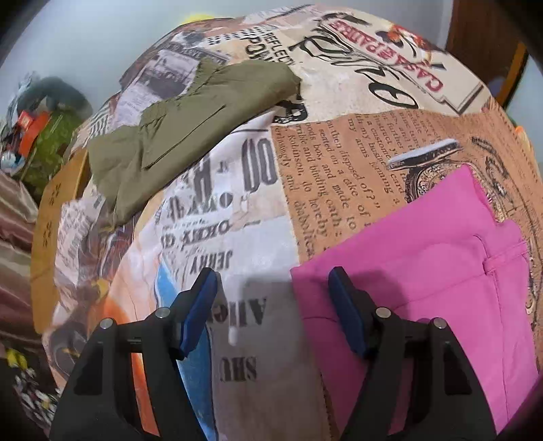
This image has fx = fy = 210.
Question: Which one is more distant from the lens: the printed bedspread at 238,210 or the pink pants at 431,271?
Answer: Probably the printed bedspread.

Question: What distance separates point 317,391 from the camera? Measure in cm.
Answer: The depth is 8.1 centimetres.

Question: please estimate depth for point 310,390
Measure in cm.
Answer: Its depth is about 8.1 centimetres.

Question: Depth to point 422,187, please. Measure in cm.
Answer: Roughly 14.5 centimetres from the viewpoint.

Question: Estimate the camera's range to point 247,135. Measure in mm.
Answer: 179 millimetres or so.

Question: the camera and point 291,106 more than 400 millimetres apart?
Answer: no

